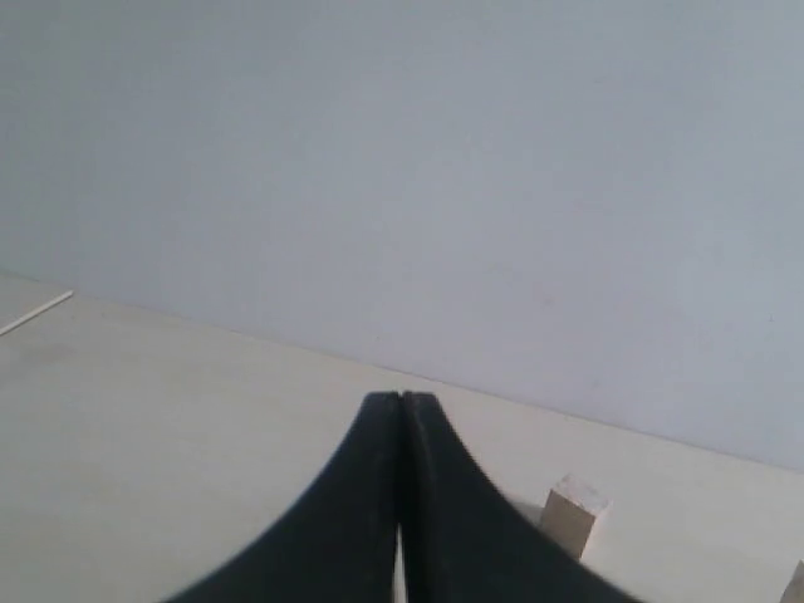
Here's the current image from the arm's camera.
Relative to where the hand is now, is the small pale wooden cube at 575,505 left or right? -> right
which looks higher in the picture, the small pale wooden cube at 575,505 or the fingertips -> the fingertips
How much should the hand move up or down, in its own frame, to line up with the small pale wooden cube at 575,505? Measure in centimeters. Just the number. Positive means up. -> -26.3
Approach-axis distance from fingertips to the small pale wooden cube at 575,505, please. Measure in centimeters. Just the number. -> 28.5
